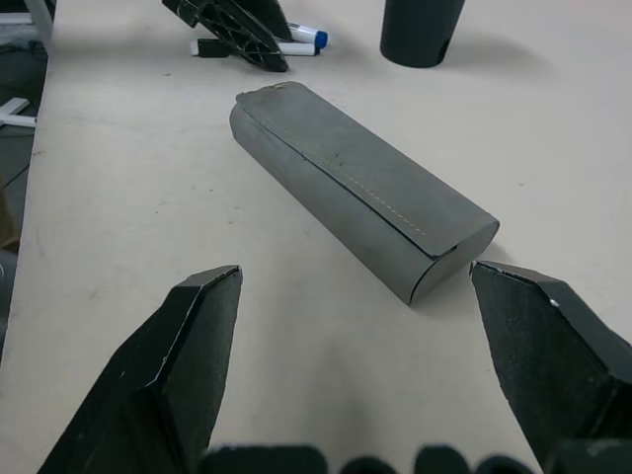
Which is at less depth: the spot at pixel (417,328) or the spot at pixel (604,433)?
spot at pixel (604,433)
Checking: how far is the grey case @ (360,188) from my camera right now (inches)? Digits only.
7
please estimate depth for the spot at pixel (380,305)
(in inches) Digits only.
6
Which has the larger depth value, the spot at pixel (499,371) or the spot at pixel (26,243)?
spot at pixel (26,243)
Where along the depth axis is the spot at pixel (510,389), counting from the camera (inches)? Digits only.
3
